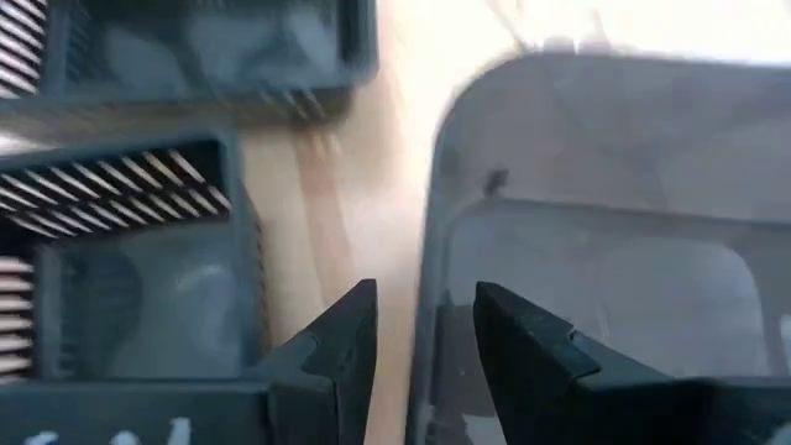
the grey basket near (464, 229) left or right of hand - right
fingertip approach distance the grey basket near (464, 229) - 2.0 inches
